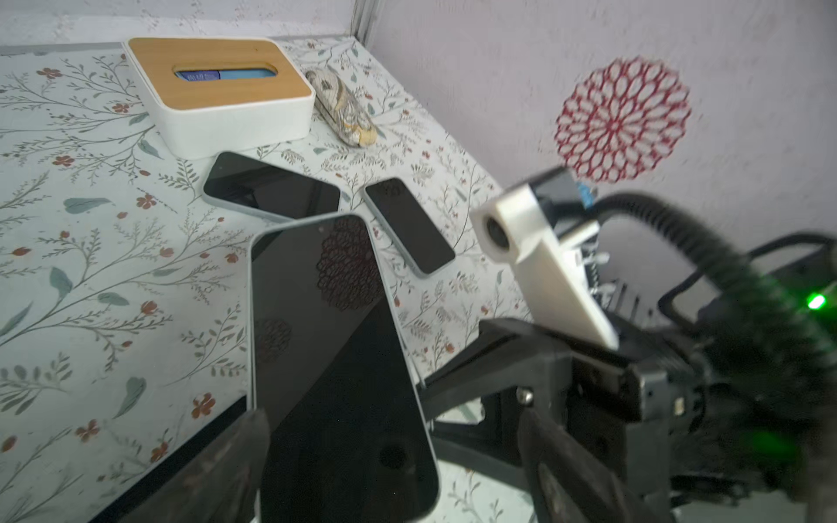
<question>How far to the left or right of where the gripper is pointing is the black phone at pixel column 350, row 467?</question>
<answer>Left 20 mm</answer>
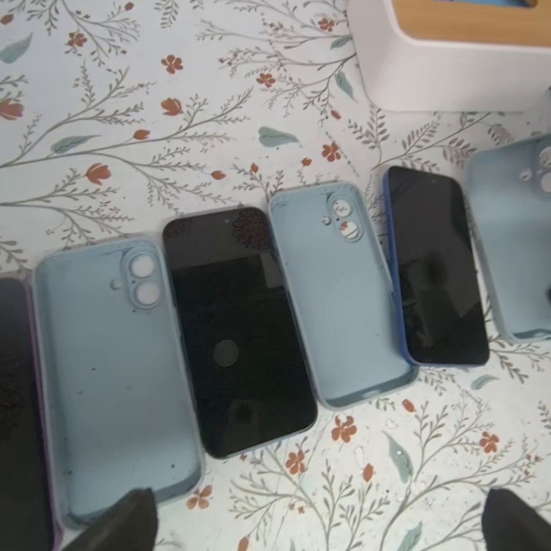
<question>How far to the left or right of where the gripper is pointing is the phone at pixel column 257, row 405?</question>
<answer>Left 42 mm</answer>
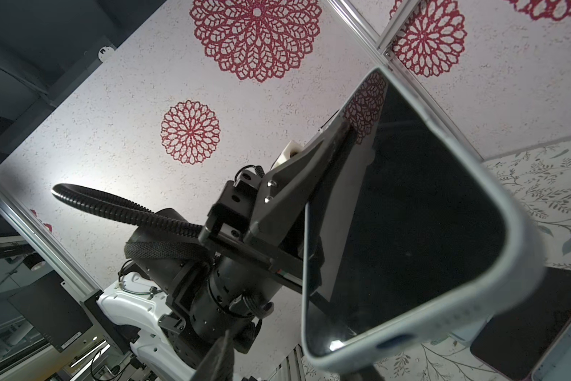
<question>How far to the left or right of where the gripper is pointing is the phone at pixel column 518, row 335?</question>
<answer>Right 277 mm</answer>
